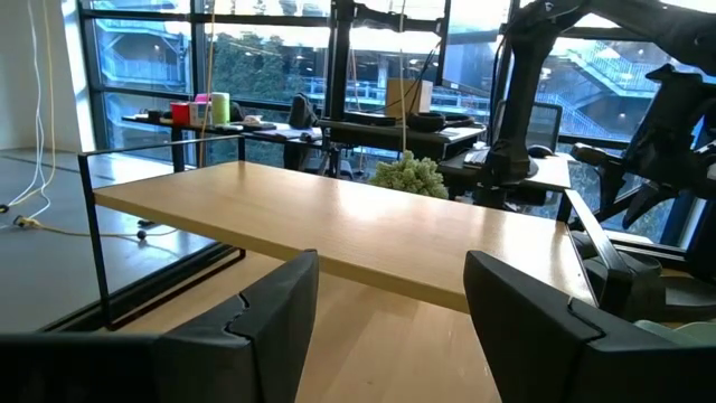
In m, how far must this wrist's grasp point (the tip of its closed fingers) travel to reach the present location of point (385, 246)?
0.156

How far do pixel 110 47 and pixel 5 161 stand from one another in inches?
61.60

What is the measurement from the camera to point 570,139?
9.226 feet

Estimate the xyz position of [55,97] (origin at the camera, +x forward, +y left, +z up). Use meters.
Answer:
(3.702, 3.163, 1.113)

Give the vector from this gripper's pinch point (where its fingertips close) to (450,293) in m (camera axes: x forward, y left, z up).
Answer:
(0.104, -0.042, -0.033)

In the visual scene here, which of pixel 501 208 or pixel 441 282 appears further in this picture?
pixel 501 208

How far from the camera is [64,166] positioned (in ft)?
12.959

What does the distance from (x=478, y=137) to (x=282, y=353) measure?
1.393 metres

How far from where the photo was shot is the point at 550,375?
0.220ft

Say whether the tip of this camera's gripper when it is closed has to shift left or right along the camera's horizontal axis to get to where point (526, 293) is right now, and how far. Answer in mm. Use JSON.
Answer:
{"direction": "right", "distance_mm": 25}

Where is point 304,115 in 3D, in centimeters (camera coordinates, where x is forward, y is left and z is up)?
(285.1, 44.5, 70.6)

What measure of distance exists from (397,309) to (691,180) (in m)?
0.417

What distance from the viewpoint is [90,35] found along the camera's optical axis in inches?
145.20

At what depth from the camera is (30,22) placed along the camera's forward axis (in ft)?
11.159

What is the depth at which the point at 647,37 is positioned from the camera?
491 millimetres

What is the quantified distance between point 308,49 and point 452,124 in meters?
2.364

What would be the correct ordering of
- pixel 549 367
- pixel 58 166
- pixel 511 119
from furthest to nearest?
pixel 58 166
pixel 511 119
pixel 549 367

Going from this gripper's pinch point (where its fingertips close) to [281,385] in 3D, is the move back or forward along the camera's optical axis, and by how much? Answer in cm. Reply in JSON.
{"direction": "back", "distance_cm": 3.6}

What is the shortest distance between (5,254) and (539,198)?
298.0 centimetres

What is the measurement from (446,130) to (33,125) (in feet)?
14.576

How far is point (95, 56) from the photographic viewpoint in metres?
3.733

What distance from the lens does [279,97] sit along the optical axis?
337.0 centimetres

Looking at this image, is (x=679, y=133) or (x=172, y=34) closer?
(x=679, y=133)

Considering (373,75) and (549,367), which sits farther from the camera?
(373,75)

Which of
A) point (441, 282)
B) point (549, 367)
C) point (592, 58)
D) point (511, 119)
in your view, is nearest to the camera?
point (549, 367)

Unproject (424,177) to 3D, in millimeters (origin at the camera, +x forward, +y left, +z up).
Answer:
(649, -113, 50)

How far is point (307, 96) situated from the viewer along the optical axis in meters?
3.097
